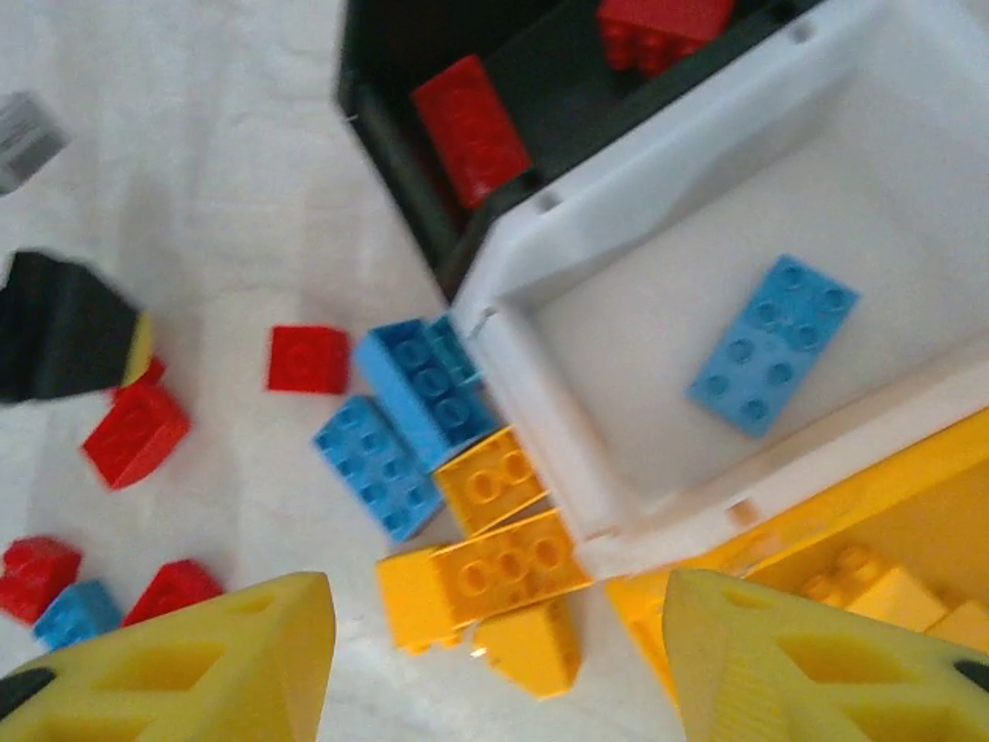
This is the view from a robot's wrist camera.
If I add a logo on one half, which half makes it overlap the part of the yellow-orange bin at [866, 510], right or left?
right
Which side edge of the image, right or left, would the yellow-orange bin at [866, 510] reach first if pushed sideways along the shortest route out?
right
